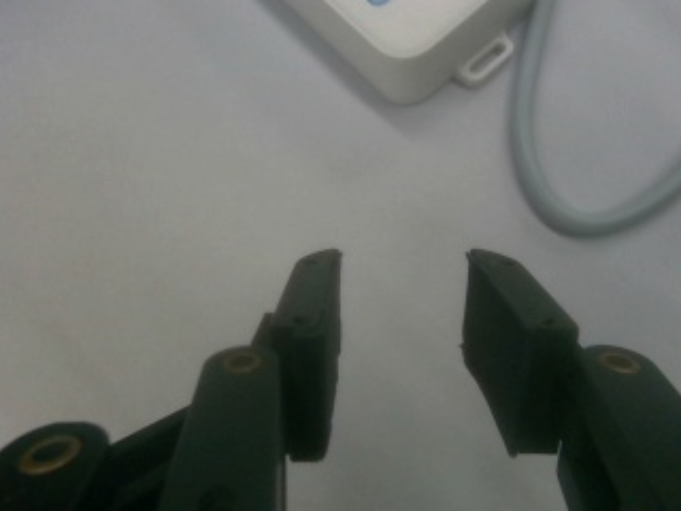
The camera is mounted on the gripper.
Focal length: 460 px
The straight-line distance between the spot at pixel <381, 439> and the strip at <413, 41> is 13 cm.
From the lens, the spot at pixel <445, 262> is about 15 cm away.
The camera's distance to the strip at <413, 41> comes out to 14 cm.
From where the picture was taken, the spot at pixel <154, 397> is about 16 cm away.
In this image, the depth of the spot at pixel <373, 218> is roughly 16 cm.
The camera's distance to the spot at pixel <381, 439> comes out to 14 cm.
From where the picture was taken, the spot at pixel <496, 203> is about 16 cm away.
